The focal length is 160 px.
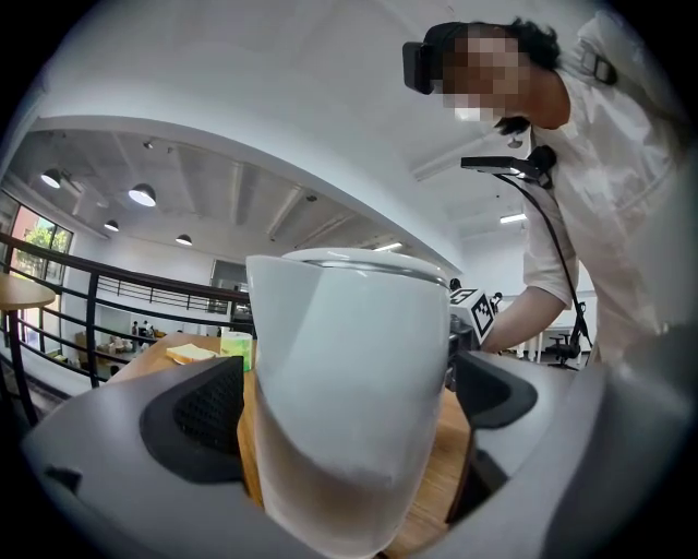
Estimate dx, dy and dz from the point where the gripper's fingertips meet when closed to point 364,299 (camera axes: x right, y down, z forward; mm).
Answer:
(-1, -44, -31)

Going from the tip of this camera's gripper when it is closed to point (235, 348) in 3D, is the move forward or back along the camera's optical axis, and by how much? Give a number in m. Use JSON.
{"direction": "forward", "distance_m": 0.280}

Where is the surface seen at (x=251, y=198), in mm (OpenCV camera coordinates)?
(-2867, -2341, 4037)

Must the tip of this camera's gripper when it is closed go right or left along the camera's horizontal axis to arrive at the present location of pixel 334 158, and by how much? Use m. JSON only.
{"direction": "left", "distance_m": 0.198}

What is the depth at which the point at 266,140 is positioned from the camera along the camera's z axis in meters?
1.123

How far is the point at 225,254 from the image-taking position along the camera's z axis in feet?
16.692

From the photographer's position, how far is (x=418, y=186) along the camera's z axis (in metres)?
2.763

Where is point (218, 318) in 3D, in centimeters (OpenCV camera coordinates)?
(-456.6, 133.7, 471.3)

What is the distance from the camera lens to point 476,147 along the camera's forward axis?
1812 millimetres

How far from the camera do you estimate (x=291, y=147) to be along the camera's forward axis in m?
1.279

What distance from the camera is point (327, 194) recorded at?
1.706 meters

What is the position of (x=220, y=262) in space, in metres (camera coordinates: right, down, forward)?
(-4.787, -0.623, 5.125)

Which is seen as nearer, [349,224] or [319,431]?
[319,431]

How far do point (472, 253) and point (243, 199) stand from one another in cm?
681.8

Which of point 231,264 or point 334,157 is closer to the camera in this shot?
point 334,157

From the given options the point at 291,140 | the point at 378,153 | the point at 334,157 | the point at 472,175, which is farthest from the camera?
the point at 472,175

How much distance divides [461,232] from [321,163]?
14.439ft

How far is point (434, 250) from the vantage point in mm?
2953

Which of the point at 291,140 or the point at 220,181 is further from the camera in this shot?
the point at 220,181

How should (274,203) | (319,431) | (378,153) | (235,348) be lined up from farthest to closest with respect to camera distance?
(274,203), (378,153), (235,348), (319,431)

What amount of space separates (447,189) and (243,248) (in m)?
6.638

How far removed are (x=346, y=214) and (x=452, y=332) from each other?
4.683m

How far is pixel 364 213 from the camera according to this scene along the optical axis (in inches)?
79.42

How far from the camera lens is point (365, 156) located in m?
1.937

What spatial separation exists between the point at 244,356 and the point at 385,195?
7.636 feet

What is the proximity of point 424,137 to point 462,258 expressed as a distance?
341.5 cm

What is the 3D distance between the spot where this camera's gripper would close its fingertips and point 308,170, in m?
1.726
